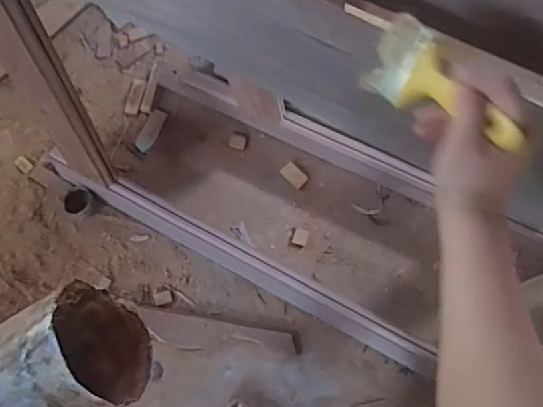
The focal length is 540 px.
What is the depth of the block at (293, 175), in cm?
147.0
